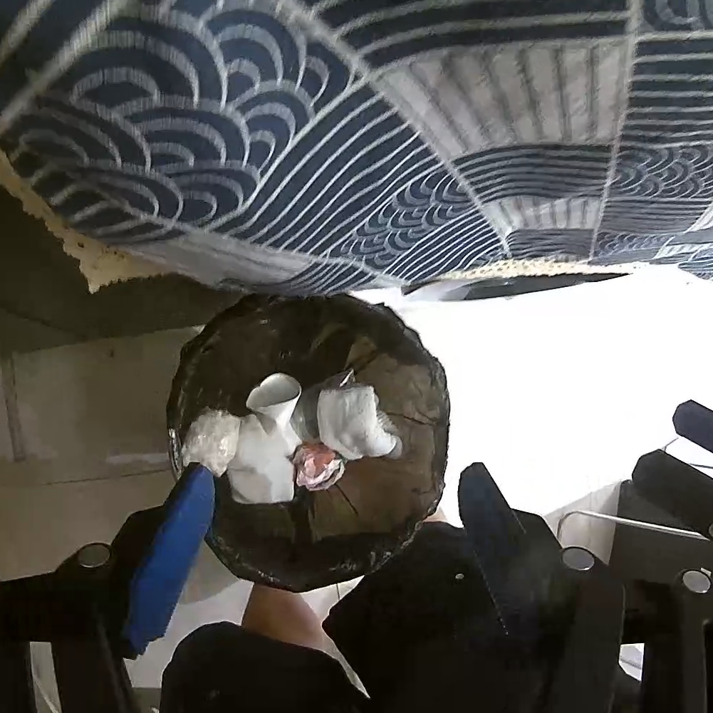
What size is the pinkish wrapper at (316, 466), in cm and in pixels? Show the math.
Physical size ≈ 4.7 cm
Opposite edges: (306, 488), (327, 446)
Apparent size = √((327 - 306)² + (488 - 446)²) = 47 px
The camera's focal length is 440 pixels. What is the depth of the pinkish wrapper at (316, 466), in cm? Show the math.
Depth = focal length × physical size / apparent size = 440 × 4.7 / 47 = 44.0 cm
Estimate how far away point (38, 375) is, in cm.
71.9
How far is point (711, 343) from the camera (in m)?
1.29
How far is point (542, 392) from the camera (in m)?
1.07
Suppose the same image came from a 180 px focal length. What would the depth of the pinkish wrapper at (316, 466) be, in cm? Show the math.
Depth = focal length × physical size / apparent size = 180 × 4.7 / 47 = 18.0 cm
